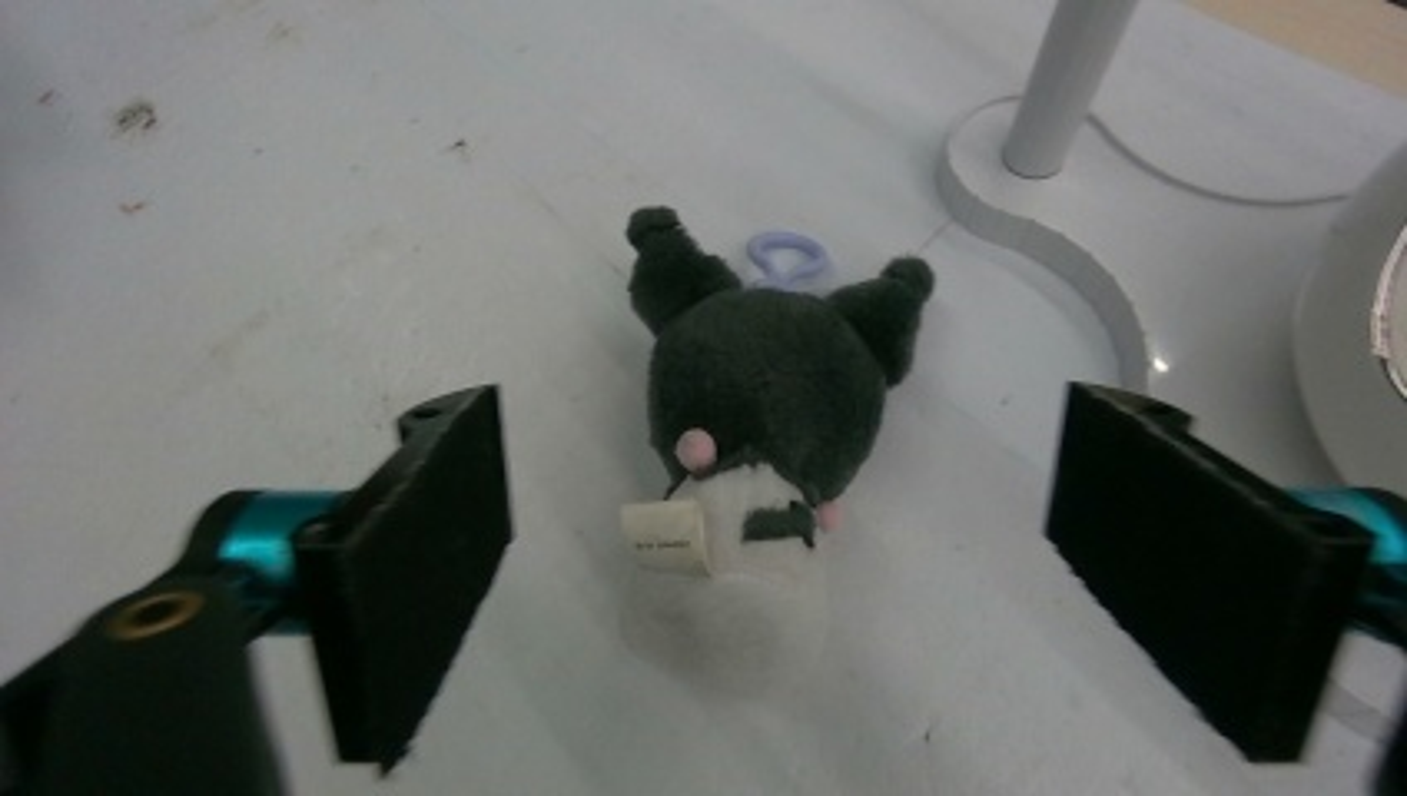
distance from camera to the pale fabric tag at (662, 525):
14.9 cm.
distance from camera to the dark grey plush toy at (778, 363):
17.4 cm.
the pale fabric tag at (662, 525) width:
1.6 cm.
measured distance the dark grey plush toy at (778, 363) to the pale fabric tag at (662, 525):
5.0 cm.
